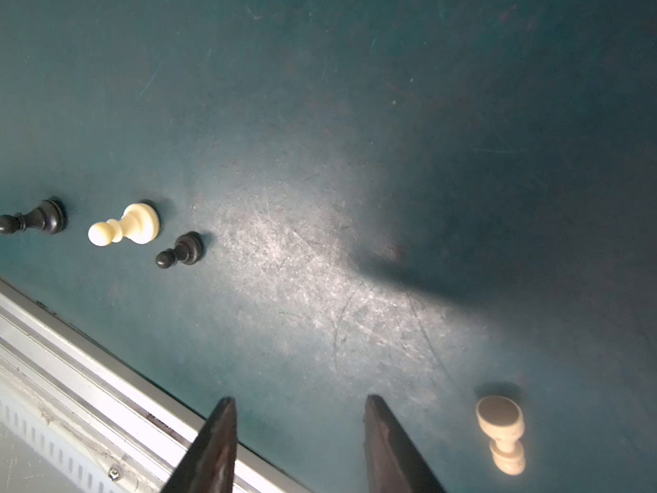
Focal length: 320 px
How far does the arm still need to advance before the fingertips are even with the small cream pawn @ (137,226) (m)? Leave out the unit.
0.095
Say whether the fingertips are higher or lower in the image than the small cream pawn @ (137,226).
lower
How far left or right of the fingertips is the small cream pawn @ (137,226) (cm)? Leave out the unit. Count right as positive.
-8.4
